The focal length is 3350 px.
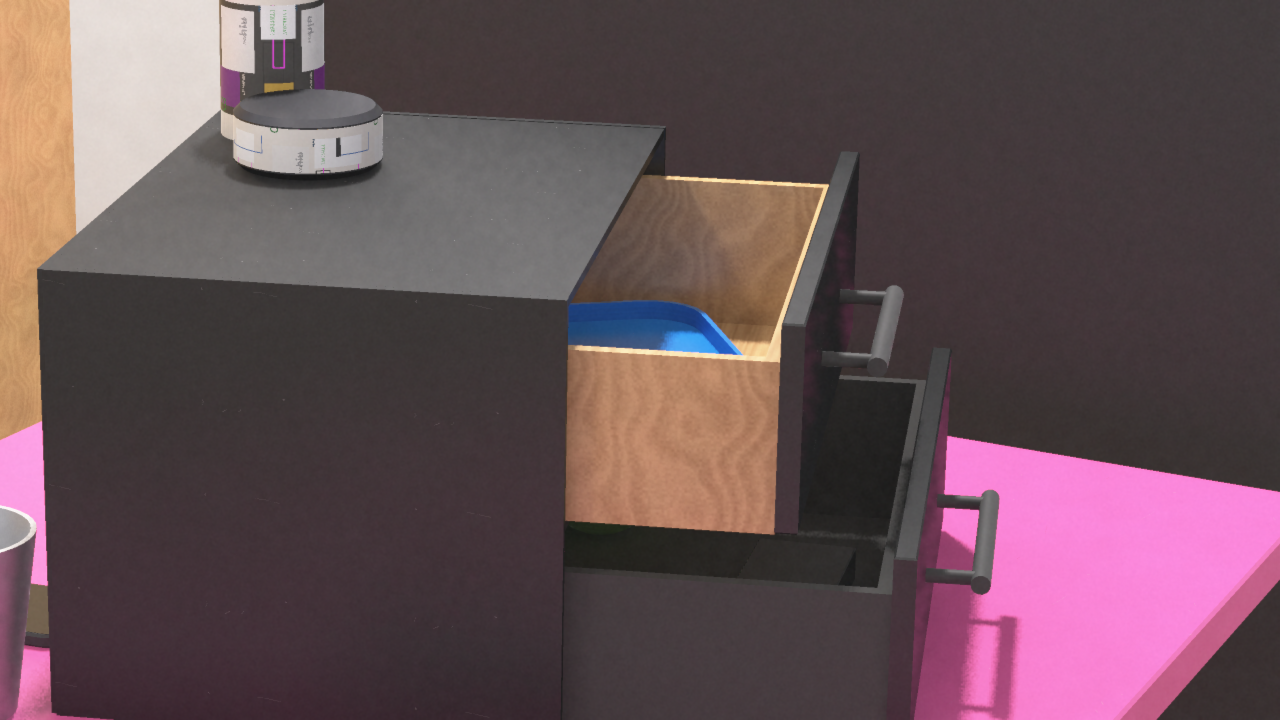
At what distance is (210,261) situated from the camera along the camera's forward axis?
5.625 ft

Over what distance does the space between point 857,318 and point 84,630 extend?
762 millimetres

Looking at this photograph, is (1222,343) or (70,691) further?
(1222,343)

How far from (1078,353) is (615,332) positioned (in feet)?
1.367

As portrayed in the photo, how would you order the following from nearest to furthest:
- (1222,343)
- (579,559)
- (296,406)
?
1. (296,406)
2. (579,559)
3. (1222,343)

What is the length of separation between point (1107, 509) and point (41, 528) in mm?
661

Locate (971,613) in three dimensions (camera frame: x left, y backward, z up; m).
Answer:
(-0.191, -1.932, -0.146)

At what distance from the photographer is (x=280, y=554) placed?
1.719m

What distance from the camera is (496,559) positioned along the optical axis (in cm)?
170.4

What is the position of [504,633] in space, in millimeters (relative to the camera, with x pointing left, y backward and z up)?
(69, -1715, -140)

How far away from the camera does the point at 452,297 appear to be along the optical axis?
5.467ft

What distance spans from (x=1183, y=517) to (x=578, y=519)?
0.541 m

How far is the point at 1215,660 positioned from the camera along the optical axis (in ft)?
7.515

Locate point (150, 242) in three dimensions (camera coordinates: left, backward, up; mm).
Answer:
(255, -1747, 61)

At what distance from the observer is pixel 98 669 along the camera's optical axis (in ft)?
5.750

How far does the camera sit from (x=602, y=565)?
6.463 ft

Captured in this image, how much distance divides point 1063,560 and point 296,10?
56.2 cm

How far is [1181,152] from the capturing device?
2207 millimetres

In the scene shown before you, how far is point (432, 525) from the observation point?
1703 mm

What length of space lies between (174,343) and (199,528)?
99mm

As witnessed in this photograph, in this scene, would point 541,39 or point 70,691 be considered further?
point 541,39

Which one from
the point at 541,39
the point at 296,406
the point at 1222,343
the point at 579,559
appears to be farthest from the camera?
the point at 541,39

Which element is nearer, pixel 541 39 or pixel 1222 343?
pixel 1222 343
